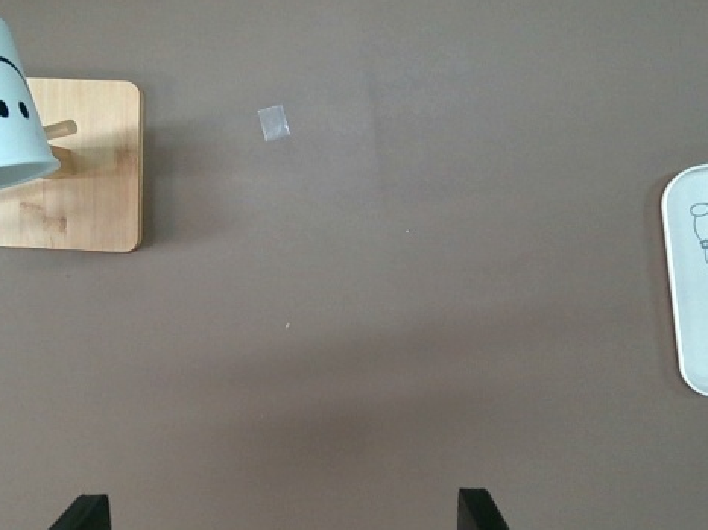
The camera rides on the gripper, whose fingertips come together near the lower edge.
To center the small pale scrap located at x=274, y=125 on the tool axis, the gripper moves 3.8 cm to the left and 17.6 cm up.
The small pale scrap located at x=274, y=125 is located 44.3 cm from the end effector's fingertips.
